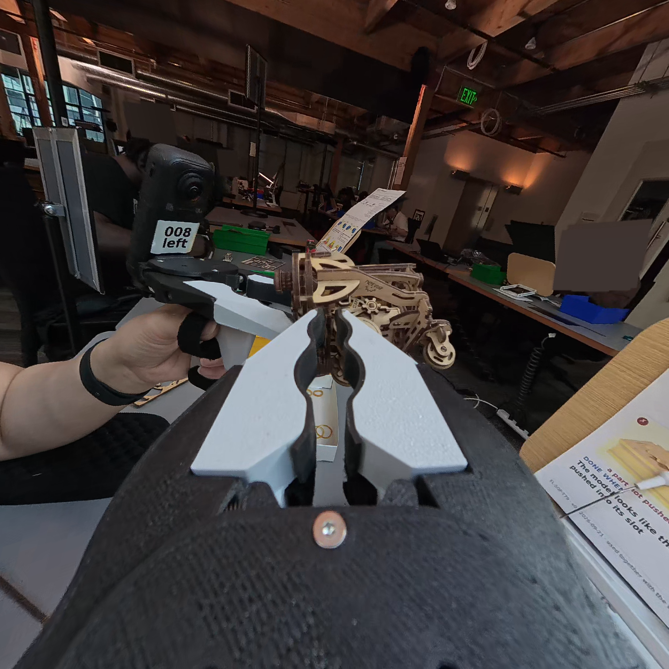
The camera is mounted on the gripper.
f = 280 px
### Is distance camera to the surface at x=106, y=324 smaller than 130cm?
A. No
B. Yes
B

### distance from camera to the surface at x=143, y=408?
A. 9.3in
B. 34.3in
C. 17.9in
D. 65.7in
C

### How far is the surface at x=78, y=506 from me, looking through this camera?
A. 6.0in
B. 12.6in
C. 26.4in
B

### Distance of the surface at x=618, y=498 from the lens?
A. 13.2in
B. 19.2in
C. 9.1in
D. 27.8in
C

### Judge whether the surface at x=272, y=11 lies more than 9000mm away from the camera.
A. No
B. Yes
A

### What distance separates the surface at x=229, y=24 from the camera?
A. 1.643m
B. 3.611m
B

